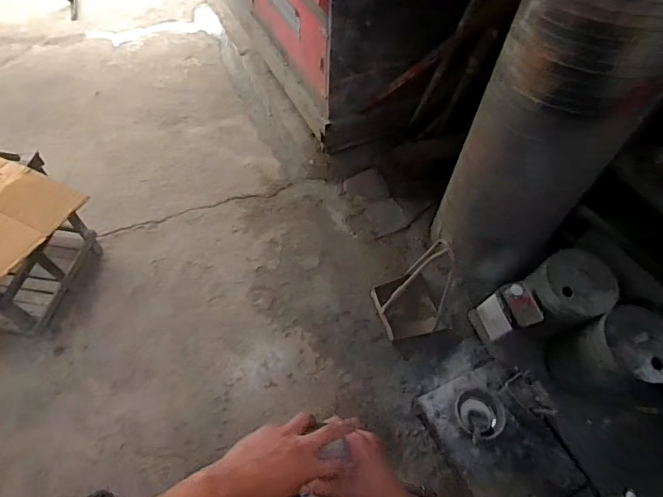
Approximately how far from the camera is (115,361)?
1588mm

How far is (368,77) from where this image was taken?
1993 mm

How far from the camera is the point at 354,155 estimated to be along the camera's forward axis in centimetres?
225.8

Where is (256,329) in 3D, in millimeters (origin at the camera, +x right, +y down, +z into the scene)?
(-318, 346, 1685)

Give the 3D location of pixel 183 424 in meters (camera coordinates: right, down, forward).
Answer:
(-0.551, 0.655, 1.466)

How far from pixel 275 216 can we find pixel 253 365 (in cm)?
79.7

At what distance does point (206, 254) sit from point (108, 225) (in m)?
0.568

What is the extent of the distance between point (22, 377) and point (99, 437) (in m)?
0.439

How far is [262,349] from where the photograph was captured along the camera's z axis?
1.634m

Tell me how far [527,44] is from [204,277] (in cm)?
151.8

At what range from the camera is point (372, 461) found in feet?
1.577

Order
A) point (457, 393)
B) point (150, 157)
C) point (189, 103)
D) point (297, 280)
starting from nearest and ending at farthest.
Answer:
1. point (457, 393)
2. point (297, 280)
3. point (150, 157)
4. point (189, 103)

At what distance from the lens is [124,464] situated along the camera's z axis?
1362mm

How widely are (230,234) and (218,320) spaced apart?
46.7cm

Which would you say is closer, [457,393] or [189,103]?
[457,393]

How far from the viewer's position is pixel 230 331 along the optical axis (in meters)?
1.675

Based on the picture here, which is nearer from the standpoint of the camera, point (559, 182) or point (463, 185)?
point (559, 182)

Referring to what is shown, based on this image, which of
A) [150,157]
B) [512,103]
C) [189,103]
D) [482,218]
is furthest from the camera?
[189,103]

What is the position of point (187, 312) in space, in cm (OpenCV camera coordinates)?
(-62.8, 27.9, 171.3)

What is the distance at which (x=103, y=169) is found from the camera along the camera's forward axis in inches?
88.28

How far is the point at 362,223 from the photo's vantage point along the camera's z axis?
2029mm

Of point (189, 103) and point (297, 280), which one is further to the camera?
point (189, 103)

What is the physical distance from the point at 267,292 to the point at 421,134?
116.8 cm
